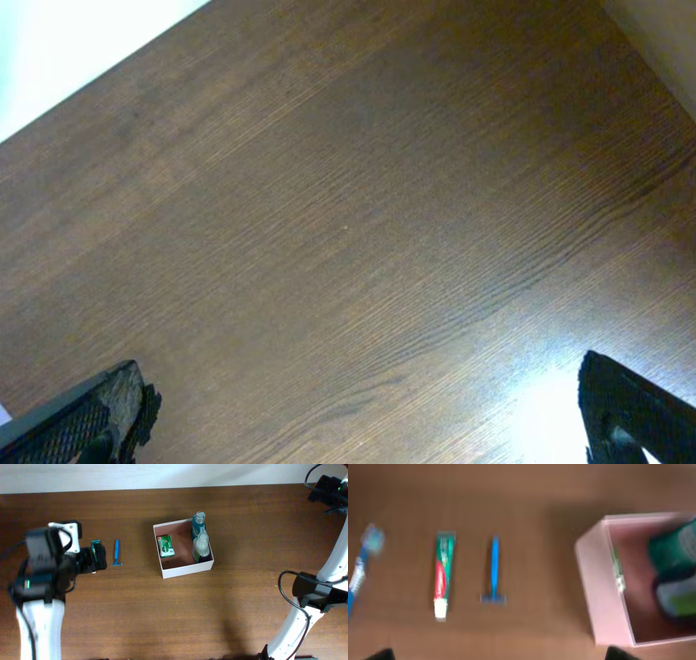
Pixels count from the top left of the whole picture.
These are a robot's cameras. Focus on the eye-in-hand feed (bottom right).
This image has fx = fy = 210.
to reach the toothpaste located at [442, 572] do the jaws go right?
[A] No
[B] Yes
A
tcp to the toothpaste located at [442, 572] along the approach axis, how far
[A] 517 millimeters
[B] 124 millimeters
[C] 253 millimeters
C
